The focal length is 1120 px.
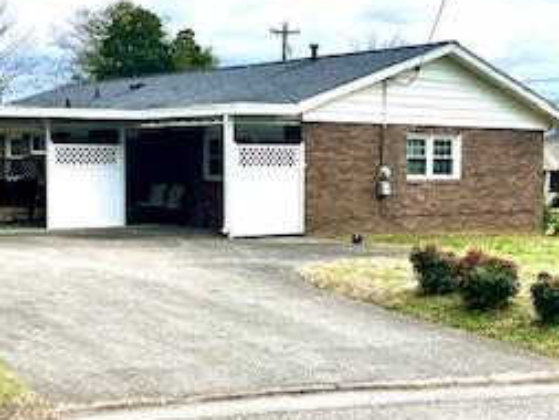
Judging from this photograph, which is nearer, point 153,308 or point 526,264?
point 153,308

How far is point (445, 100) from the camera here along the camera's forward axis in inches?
896

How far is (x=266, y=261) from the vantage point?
15.5m

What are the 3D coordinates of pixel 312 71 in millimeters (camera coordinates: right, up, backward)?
(676, 2849, -23211)

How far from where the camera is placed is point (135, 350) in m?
9.18

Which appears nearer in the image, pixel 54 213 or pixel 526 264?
pixel 526 264

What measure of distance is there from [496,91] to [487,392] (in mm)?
15985

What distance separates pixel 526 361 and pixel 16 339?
4.36 meters

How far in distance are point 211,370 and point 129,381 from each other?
2.50 feet

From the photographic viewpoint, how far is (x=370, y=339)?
33.5ft

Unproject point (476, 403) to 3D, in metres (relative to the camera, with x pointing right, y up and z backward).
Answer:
(1.41, -1.39, -8.07)

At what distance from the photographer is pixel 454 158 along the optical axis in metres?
23.2

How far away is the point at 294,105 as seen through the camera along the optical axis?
2016 cm

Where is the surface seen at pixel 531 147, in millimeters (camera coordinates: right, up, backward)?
(5450, 1360, -24538)

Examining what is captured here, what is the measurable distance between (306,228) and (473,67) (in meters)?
5.14

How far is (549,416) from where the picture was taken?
7653mm

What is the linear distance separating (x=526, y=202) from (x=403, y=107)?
4.32m

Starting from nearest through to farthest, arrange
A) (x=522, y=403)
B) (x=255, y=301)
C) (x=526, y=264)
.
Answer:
1. (x=522, y=403)
2. (x=255, y=301)
3. (x=526, y=264)

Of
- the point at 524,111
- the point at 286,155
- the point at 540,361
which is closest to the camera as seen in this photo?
the point at 540,361

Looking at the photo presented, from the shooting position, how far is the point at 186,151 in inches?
899

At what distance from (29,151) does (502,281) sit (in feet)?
59.9

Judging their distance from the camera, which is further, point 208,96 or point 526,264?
point 208,96

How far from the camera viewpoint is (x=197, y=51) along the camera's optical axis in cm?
4304
